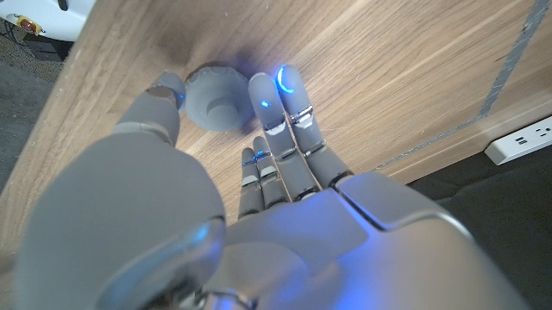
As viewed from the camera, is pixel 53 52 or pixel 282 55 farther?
pixel 53 52

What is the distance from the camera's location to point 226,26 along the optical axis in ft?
0.429

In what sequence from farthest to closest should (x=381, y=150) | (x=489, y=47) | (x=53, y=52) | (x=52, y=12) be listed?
1. (x=53, y=52)
2. (x=52, y=12)
3. (x=381, y=150)
4. (x=489, y=47)

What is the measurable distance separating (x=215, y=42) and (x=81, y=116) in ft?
0.406

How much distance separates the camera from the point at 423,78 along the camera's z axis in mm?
224

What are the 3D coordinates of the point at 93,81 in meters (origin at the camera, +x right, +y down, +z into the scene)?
(-0.127, -0.051, 0.138)

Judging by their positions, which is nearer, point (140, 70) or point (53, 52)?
point (140, 70)

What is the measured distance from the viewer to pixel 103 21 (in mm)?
113

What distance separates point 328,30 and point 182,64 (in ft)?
0.374

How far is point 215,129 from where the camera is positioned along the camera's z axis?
6.89 inches

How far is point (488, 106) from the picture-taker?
320mm

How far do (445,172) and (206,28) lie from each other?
701 millimetres

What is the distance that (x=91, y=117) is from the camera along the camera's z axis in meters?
0.159

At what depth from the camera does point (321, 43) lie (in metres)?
0.157

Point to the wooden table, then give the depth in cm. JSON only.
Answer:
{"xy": [389, 77], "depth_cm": 20.9}

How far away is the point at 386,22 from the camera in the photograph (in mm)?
157

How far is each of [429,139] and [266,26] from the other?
0.387 m

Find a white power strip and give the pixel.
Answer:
(522, 140)

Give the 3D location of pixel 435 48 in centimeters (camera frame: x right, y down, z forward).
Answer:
(16.3, -10.2, 19.2)
